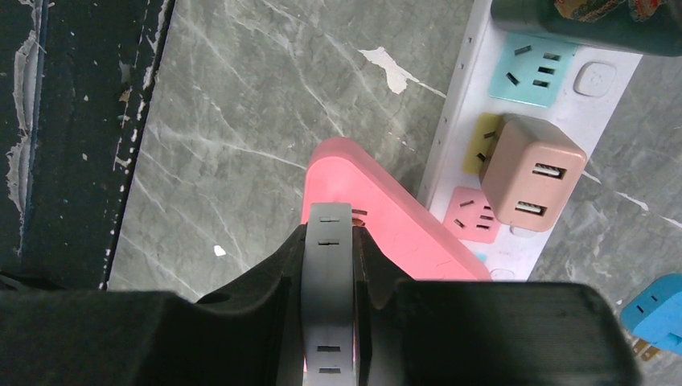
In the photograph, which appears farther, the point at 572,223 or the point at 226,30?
the point at 572,223

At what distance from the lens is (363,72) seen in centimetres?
20.1

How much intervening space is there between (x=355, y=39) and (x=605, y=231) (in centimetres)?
21.1

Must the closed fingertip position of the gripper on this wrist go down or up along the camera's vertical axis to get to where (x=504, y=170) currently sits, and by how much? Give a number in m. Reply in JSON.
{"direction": "up", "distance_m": 0.028}

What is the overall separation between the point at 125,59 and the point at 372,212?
17.1 centimetres

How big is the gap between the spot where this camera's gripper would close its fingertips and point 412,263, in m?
0.056

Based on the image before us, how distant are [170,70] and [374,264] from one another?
18.0cm

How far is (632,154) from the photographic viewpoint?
213mm

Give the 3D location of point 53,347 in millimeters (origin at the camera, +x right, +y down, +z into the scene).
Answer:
(-25, 14, 30)

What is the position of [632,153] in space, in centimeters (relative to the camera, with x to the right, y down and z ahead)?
(17.6, -2.3, 21.3)

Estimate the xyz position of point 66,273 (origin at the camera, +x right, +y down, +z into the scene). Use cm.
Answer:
(-22.6, 6.6, 27.7)

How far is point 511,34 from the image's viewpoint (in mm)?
160

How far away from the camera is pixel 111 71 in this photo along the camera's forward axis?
8.13 inches

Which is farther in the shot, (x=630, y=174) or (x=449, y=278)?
(x=630, y=174)

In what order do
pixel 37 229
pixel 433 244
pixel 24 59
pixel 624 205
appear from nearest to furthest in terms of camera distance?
pixel 433 244, pixel 24 59, pixel 624 205, pixel 37 229

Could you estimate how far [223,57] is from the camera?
0.201 meters

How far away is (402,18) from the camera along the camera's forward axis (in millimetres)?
187

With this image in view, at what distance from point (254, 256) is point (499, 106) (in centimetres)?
19.4

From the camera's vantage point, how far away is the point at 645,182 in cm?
22.1

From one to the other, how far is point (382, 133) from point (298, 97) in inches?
2.16

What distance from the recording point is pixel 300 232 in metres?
0.136

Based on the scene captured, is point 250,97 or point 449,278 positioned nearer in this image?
point 449,278

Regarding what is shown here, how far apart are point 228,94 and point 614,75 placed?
0.205m

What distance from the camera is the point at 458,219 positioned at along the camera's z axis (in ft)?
0.671

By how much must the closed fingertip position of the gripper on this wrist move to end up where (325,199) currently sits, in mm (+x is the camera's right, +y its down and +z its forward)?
(-5, -15, 21)

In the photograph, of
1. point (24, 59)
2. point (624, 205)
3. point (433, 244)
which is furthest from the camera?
point (624, 205)

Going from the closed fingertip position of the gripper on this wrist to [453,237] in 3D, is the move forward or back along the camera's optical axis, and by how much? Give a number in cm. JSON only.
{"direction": "forward", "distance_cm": 4.9}
